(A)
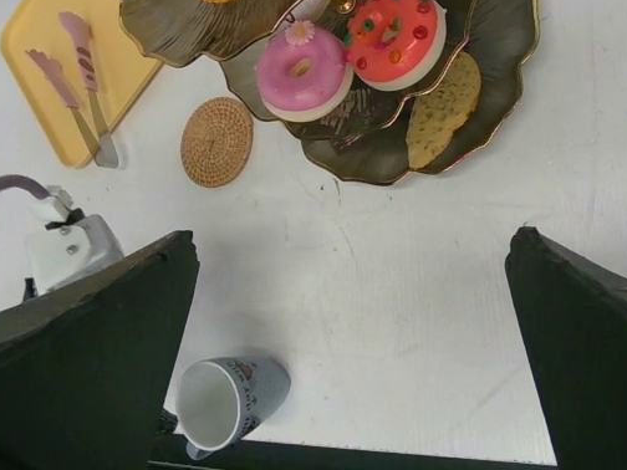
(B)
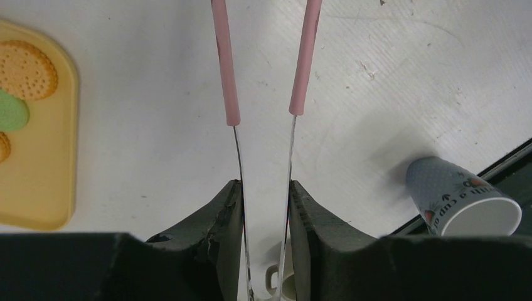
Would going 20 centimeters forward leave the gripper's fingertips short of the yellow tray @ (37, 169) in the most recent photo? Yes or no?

no

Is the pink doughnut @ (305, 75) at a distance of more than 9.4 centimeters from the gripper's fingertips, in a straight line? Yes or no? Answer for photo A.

yes

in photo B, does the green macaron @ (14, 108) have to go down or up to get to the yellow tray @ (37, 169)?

down

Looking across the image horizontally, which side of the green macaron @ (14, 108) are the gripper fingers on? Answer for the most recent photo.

right

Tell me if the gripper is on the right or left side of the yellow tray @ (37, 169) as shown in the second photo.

right

